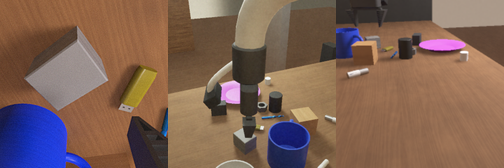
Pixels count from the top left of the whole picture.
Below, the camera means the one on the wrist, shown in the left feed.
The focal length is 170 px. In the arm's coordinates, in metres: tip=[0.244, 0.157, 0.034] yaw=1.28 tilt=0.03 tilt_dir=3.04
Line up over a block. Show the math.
Block: at (66, 70)
Going straight down, the gripper lands at: (58, 88)
Offset right in the image: about 0.006 m
Offset up in the image: about 0.015 m
Image right, in the arm's axes = (cos(yaw), sin(yaw)) = (cos(1.28), sin(1.28)) = (0.287, 0.958)
Image up, in the arm's axes = (-sin(yaw), cos(yaw)) = (-0.958, 0.287)
Move = offset right * image right + offset up * image up = 0.006 * (0.287, 0.958) + 0.015 * (-0.958, 0.287) = (-0.013, 0.010) m
Goal = tip + move = (0.244, 0.157) + (-0.013, 0.010) = (0.231, 0.167) m
Distance to move = sqrt((-0.013)^2 + 0.010^2) = 0.016 m
Already lined up (within 0.02 m)? 0.016 < 0.02, so yes
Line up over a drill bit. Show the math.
Drill bit: at (166, 121)
Going straight down, the gripper lands at: (58, 88)
Offset right in the image: about 0.111 m
Offset up in the image: about -0.060 m
Image right, in the arm's axes = (cos(yaw), sin(yaw)) = (cos(1.28), sin(1.28)) = (0.287, 0.958)
Image up, in the arm's axes = (-sin(yaw), cos(yaw)) = (-0.958, 0.287)
Move = offset right * image right + offset up * image up = 0.111 * (0.287, 0.958) + (-0.060) * (-0.958, 0.287) = (0.089, 0.089) m
Goal = tip + move = (0.244, 0.157) + (0.089, 0.089) = (0.333, 0.246) m
Distance to move = sqrt(0.089^2 + 0.089^2) = 0.126 m
Already lined up (within 0.02 m)? 0.126 >= 0.02, so no
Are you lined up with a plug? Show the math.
Plug: at (137, 88)
Going straight down, the gripper lands at: (58, 88)
Offset right in the image: about 0.068 m
Offset up in the image: about -0.016 m
Image right, in the arm's axes = (cos(yaw), sin(yaw)) = (cos(1.28), sin(1.28)) = (0.287, 0.958)
Image up, in the arm's axes = (-sin(yaw), cos(yaw)) = (-0.958, 0.287)
Move = offset right * image right + offset up * image up = 0.068 * (0.287, 0.958) + (-0.016) * (-0.958, 0.287) = (0.035, 0.061) m
Goal = tip + move = (0.244, 0.157) + (0.035, 0.061) = (0.279, 0.218) m
Distance to move = sqrt(0.035^2 + 0.061^2) = 0.070 m
Lined up (within 0.02 m)? 0.070 >= 0.02, so no
